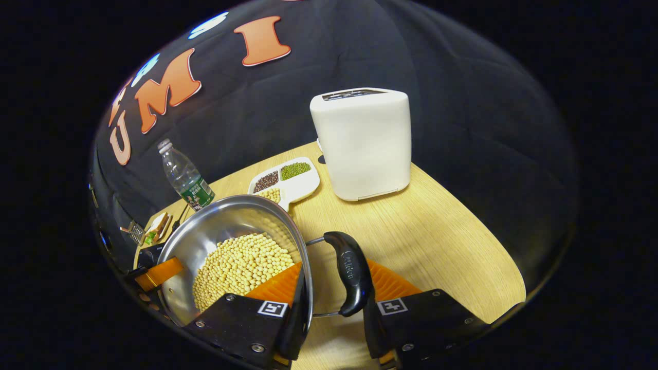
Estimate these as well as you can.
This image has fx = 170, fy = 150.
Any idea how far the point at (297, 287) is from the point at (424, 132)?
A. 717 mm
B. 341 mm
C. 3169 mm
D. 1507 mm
A
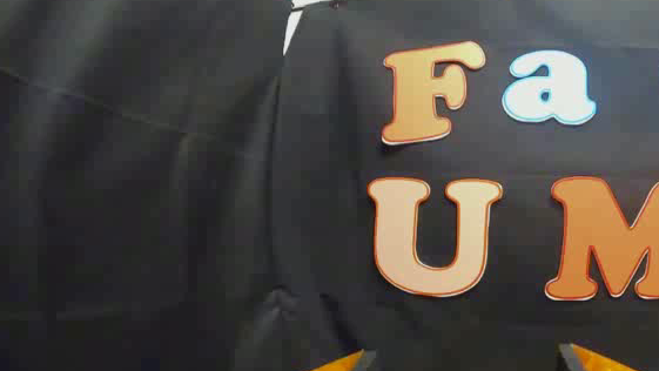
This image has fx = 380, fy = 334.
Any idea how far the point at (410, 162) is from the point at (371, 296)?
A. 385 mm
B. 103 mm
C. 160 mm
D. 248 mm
A
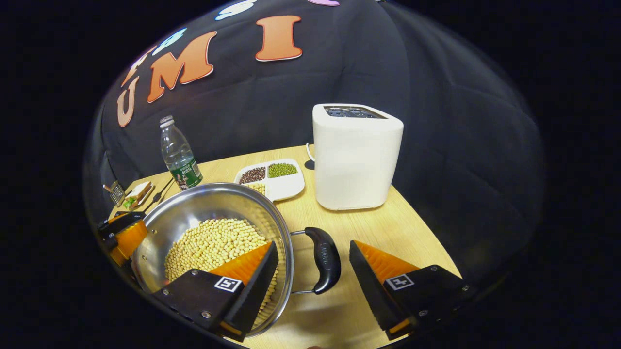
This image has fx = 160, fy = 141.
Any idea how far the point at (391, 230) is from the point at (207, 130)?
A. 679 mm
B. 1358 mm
A
